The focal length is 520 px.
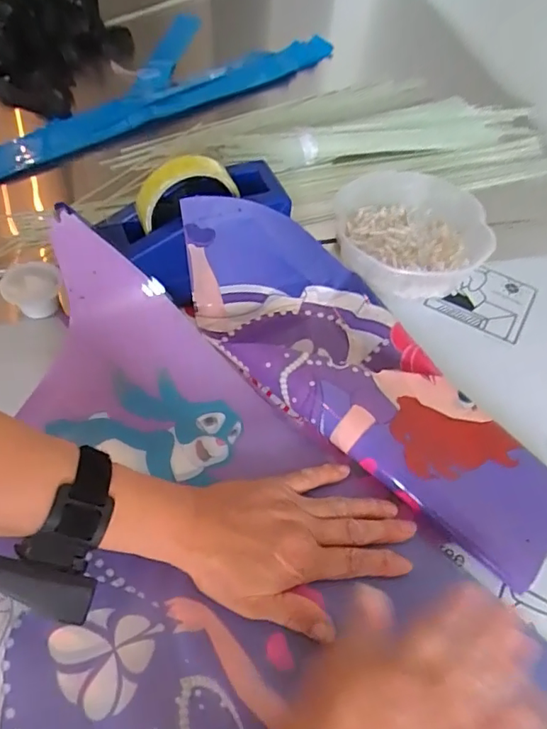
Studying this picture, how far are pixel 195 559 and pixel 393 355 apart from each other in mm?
256

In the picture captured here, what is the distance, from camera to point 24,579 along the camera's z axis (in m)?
0.294

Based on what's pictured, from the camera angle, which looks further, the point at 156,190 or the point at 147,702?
the point at 156,190

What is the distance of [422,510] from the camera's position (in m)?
0.394

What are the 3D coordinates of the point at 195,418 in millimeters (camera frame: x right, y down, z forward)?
(-65, 46, 431)

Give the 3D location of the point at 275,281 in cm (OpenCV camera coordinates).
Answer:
(0.1, -7.7, 50.5)

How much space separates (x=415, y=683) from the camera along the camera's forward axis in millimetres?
275

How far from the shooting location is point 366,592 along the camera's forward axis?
12.18 inches

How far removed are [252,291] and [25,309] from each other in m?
0.210

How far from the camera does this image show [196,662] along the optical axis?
0.320 meters

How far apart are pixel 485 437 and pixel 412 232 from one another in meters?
0.251

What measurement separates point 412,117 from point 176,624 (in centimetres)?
64.8

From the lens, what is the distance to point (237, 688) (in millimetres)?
314

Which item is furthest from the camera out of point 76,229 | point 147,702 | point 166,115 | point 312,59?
point 312,59

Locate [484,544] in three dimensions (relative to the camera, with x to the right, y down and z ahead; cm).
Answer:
(15.3, 13.2, 38.1)

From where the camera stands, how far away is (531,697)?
29.9cm

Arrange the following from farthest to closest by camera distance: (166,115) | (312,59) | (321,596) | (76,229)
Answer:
1. (312,59)
2. (166,115)
3. (76,229)
4. (321,596)

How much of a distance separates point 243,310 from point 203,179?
0.407ft

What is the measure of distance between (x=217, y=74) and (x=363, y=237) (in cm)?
35.9

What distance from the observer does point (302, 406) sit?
0.423 meters

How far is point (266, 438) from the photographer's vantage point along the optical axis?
430mm

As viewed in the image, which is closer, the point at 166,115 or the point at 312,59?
the point at 166,115
